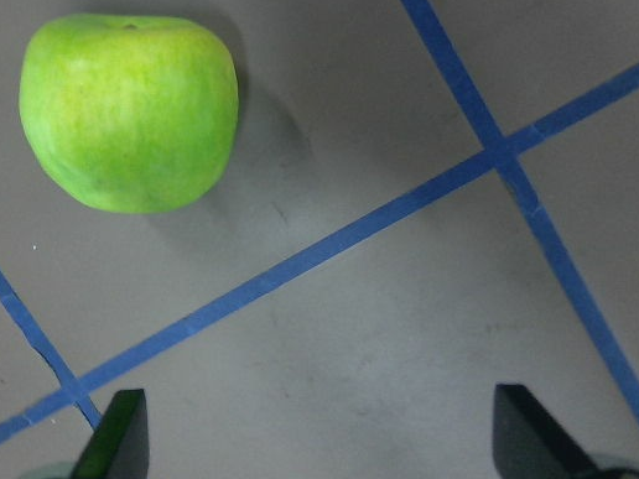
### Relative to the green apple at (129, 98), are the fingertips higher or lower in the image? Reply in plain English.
The fingertips are lower in the image.

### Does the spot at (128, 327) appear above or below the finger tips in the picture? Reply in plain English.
In the picture, the spot at (128, 327) is above the finger tips.

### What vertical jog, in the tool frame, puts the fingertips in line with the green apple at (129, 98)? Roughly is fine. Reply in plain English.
The up/down move of the end effector in its own frame that lines it up with the green apple at (129, 98) is 9 centimeters up.

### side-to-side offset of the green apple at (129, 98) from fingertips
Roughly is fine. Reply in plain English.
The TCP must translate sideways to align with the green apple at (129, 98), by 6 centimeters to the left.

